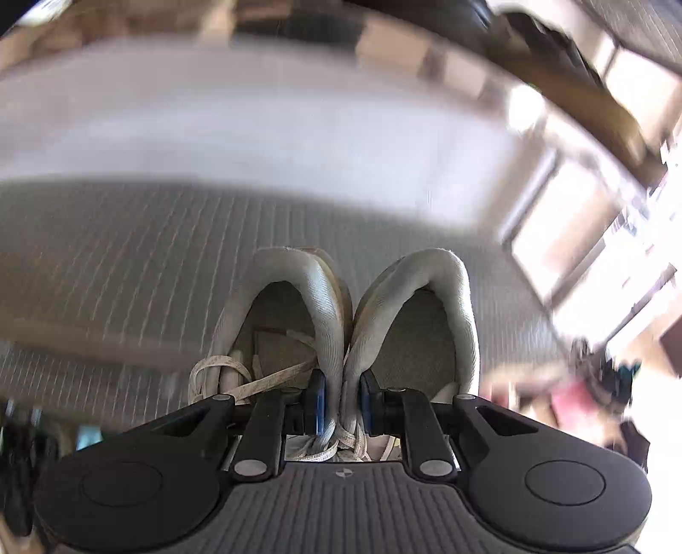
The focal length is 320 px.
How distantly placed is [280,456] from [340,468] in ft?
0.04

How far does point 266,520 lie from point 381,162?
1.816ft

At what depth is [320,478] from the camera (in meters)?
0.05

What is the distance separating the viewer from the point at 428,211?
1.995ft

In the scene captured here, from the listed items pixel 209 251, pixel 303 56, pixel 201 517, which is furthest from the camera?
pixel 209 251

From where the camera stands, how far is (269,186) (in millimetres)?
519

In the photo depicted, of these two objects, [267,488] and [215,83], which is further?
[215,83]

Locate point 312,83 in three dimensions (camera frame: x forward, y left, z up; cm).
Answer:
(39.9, 5.5, 32.0)

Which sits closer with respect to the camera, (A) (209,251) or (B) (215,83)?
(B) (215,83)

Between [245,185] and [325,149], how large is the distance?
0.15 meters

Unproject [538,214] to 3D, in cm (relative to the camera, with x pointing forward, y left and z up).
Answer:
(64.1, -46.3, 19.0)

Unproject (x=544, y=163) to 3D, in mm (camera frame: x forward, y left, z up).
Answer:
(536, -425, 281)

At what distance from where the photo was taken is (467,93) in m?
0.43

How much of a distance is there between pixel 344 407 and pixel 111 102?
568 mm

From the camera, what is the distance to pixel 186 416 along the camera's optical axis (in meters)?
0.07

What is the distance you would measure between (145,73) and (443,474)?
56.8 cm

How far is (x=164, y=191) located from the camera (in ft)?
1.54

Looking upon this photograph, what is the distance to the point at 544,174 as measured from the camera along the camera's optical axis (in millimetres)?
558

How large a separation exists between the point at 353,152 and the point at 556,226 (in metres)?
0.57

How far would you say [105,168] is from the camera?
0.41 meters

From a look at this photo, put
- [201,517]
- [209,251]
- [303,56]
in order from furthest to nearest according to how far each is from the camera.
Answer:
[209,251] > [303,56] > [201,517]

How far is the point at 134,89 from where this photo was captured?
32.9cm

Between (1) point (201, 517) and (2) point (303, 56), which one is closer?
(1) point (201, 517)
